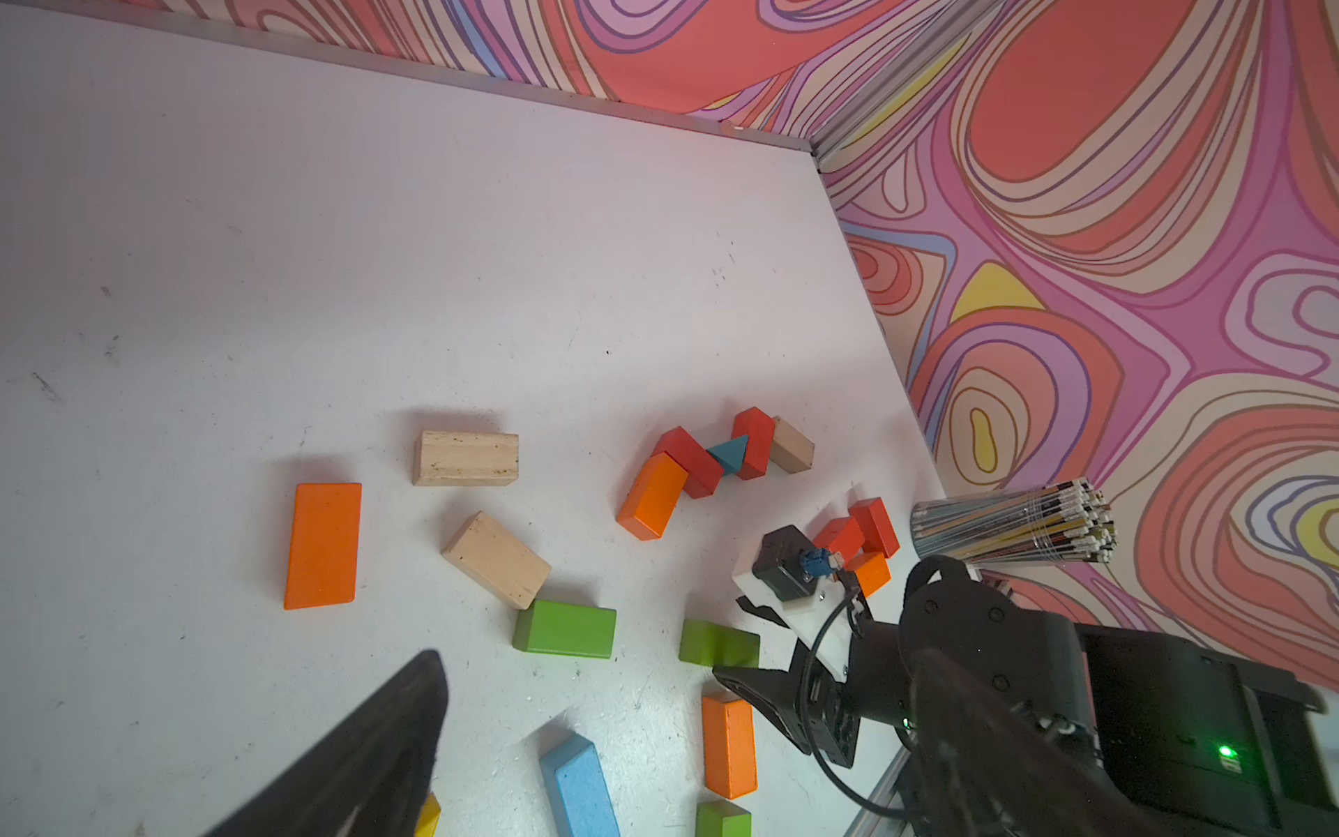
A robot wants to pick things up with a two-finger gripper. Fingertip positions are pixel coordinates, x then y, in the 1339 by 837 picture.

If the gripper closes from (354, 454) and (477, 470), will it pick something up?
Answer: No

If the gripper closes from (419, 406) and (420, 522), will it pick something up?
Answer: Yes

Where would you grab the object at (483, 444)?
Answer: [[462, 504], [464, 424]]

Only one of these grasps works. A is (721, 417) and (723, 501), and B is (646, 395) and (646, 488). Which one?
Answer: A

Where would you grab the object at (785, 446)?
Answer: [[709, 437], [725, 488]]

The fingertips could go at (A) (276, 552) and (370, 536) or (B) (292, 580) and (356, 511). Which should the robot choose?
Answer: A

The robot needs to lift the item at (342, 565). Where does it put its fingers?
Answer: [[267, 550], [379, 543]]

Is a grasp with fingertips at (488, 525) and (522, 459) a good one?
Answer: No

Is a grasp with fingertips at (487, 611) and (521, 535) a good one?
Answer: Yes

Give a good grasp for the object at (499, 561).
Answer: [[505, 519], [524, 668]]

